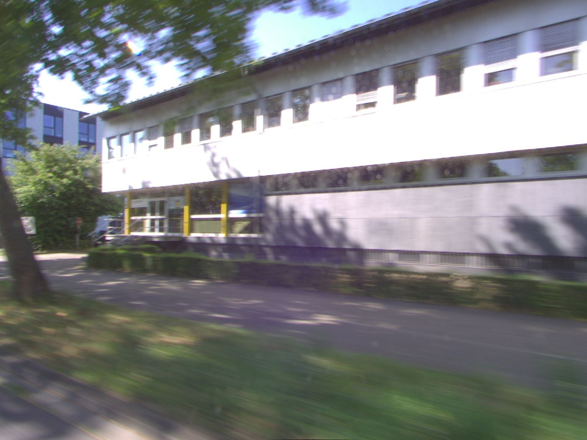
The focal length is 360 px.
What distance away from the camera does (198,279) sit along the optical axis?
37.7 feet

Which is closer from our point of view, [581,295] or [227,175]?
[581,295]

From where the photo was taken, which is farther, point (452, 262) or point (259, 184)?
point (259, 184)

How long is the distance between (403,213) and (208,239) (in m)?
10.6

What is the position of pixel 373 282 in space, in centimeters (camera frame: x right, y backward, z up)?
(189, -836, -141)

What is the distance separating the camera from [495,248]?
36.7 feet

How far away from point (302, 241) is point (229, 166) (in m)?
5.23

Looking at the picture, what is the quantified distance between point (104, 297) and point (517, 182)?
11.9 meters

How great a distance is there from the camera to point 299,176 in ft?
52.4

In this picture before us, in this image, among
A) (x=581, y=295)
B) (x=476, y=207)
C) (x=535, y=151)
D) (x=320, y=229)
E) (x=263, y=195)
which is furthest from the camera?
(x=263, y=195)

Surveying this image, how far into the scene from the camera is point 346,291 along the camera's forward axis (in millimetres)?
10164

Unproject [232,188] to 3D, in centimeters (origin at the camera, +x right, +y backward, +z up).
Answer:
(-312, -1872, 156)

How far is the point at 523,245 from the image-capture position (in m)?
10.7

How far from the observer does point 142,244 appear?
1849 centimetres

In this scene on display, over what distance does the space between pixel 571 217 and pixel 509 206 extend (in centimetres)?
162

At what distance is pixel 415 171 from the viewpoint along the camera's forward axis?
47.7 ft

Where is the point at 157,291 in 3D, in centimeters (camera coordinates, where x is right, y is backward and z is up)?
(-347, -941, -177)

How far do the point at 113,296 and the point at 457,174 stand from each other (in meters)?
13.1

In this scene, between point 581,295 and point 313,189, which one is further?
point 313,189

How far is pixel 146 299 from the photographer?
27.1 feet

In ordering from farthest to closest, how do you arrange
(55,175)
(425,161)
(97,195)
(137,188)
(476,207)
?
(97,195)
(55,175)
(137,188)
(425,161)
(476,207)

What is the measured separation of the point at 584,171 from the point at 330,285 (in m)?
8.03

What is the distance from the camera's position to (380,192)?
13522 mm
